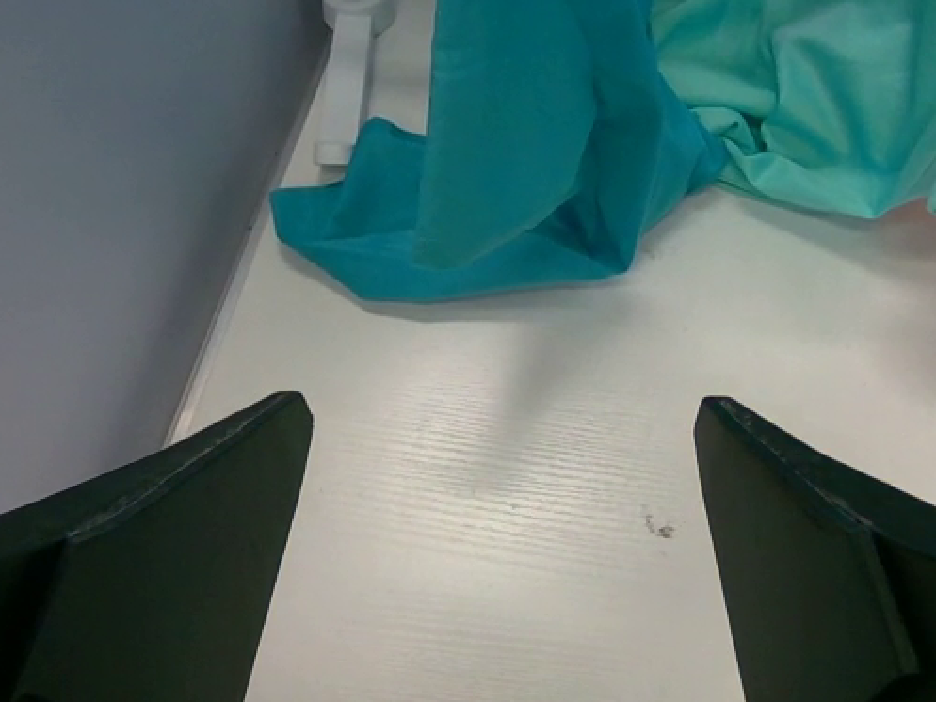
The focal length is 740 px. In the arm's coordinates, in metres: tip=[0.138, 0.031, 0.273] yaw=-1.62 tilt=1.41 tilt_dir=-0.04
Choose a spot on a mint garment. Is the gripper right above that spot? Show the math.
Mint garment: pixel (891, 31)
Where the gripper would land: (524, 619)
Gap right in the image ≈ 0.226 m
Gap up in the image ≈ 0.327 m
Image right, in the arm's axes = (cos(yaw), sin(yaw)) = (cos(-1.62), sin(-1.62)) = (-0.049, -0.999)
Image up, in the arm's axes = (-sin(yaw), cos(yaw)) = (0.999, -0.049)
Move = gap right × image right + gap up × image up = 0.226 × (-0.049, -0.999) + 0.327 × (0.999, -0.049) = (0.316, -0.242) m
New position = tip + move = (0.138, 0.031) + (0.316, -0.242) = (0.454, -0.211) m
Distance to move = √(0.316² + (-0.242)²) = 0.398 m
Lined up (within 0.02 m)? 0.398 ≥ 0.02, so no
